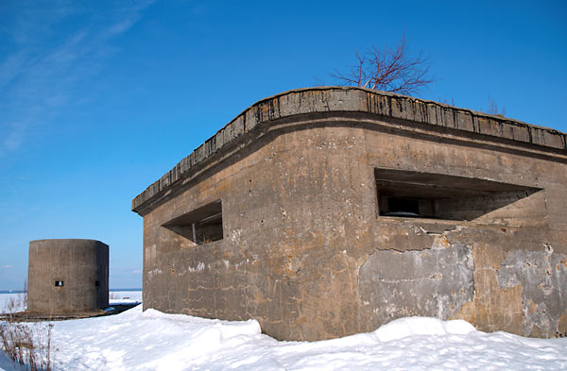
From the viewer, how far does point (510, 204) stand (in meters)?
5.62

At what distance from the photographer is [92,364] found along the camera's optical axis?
4961mm

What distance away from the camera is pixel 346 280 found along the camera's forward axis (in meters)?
4.05

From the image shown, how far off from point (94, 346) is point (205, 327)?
78.0 inches

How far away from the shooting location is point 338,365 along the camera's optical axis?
332cm

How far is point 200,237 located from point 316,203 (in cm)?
403

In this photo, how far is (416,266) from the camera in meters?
4.35

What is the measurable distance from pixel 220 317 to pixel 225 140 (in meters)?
2.11

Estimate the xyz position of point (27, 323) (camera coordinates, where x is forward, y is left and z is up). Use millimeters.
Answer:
(8664, 4971, -2683)

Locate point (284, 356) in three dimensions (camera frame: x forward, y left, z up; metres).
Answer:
(3.71, -0.01, -1.42)

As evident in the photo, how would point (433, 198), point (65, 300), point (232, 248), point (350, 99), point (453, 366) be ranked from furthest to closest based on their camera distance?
point (65, 300)
point (433, 198)
point (232, 248)
point (350, 99)
point (453, 366)

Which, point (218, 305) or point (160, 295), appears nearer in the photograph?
point (218, 305)

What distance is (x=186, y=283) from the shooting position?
6305 millimetres

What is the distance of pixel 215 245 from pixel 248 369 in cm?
215

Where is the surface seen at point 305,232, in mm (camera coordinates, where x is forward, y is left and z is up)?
(4215, -210, -447)

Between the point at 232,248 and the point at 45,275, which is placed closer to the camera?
the point at 232,248

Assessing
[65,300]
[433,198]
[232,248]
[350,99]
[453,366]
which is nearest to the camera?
[453,366]

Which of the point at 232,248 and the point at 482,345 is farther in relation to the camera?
the point at 232,248

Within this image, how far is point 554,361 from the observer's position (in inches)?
140

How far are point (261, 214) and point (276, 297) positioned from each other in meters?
0.86

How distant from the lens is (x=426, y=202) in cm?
620

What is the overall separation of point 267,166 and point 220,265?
4.92 ft

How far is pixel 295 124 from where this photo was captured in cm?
440
